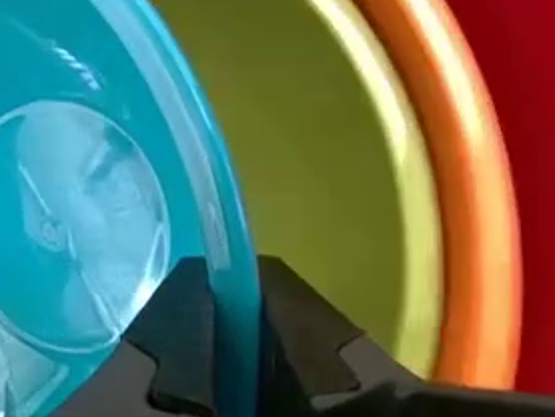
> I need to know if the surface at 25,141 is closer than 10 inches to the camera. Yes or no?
yes
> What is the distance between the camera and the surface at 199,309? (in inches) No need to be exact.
3 inches
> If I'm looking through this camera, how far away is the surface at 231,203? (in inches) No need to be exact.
4 inches
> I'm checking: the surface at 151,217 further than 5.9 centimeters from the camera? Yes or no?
yes
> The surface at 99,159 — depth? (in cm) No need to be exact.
13 centimeters
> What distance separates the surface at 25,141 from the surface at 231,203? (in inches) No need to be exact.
3 inches
